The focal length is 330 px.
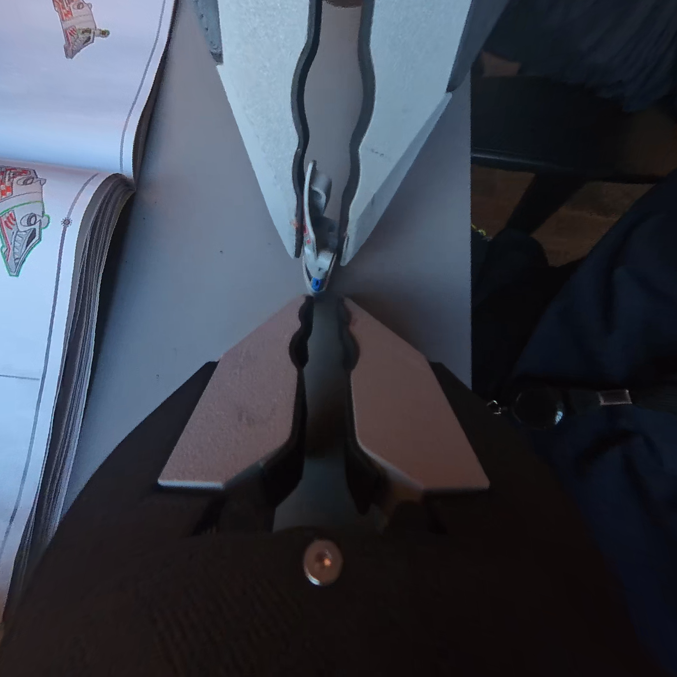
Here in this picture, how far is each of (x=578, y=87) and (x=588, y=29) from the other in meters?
0.08

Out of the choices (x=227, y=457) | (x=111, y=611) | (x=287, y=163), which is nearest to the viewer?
(x=111, y=611)

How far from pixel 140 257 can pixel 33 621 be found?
141 millimetres

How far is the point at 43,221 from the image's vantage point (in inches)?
4.90

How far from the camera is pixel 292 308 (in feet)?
0.39

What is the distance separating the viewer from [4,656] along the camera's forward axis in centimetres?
4.3

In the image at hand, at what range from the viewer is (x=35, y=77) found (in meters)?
0.16

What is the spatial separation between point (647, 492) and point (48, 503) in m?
0.28

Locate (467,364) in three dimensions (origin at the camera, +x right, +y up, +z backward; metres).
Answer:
(0.060, -0.012, -0.158)

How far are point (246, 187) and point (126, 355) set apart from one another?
0.10 m

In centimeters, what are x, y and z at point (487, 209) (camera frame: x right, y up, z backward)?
(47.7, 41.7, -107.2)

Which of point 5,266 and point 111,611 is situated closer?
point 111,611

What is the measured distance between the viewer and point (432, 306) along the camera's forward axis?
0.16 metres

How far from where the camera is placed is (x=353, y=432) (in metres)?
0.07

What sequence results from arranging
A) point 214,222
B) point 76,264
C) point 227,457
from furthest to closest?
point 214,222
point 76,264
point 227,457

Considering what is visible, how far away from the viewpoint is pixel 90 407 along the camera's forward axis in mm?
136

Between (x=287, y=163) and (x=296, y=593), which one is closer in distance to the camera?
(x=296, y=593)

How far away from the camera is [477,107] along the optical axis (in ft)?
0.93

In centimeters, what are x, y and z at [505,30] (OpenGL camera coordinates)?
(12.0, 22.2, -23.7)

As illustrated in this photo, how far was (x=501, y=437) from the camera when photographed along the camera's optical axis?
76mm

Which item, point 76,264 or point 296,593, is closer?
point 296,593

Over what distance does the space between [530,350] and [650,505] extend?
0.10m

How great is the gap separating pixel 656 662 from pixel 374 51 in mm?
305
